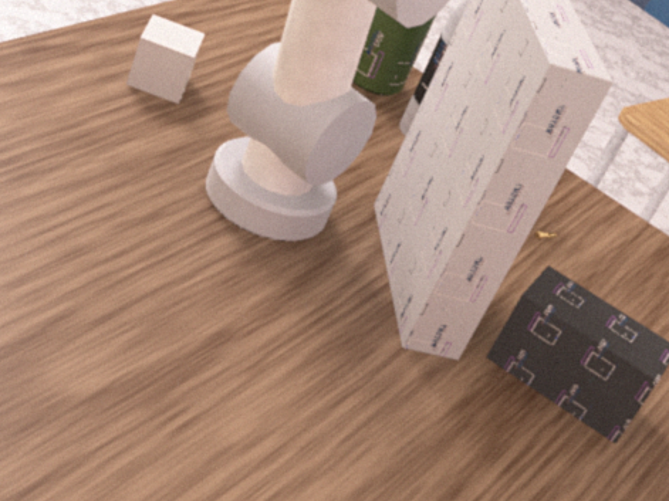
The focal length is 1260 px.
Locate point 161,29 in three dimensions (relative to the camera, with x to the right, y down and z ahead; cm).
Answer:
(-16.9, -21.6, 122.1)

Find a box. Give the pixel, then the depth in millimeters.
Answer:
[486,149], 974 millimeters

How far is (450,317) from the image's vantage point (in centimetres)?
103.5

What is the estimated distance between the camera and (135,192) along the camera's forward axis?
108.9cm

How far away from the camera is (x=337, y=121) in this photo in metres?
1.04

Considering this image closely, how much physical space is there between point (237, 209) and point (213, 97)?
0.21 metres

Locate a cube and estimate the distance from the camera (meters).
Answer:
(165, 58), 1.204 meters

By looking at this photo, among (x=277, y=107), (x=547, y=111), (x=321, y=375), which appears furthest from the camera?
(x=277, y=107)

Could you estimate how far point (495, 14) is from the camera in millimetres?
1021

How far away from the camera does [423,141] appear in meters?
1.12

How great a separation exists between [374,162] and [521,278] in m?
0.19

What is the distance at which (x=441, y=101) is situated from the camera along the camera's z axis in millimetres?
1097

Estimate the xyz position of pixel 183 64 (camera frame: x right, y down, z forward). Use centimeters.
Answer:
(-14.5, -17.9, 120.6)

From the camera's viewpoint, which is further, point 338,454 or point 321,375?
point 321,375

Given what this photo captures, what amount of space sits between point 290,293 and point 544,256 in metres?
0.31

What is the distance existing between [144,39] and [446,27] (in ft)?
1.02

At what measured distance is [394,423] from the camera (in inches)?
38.31

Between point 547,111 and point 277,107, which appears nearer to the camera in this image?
point 547,111

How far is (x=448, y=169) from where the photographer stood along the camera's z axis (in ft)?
3.42
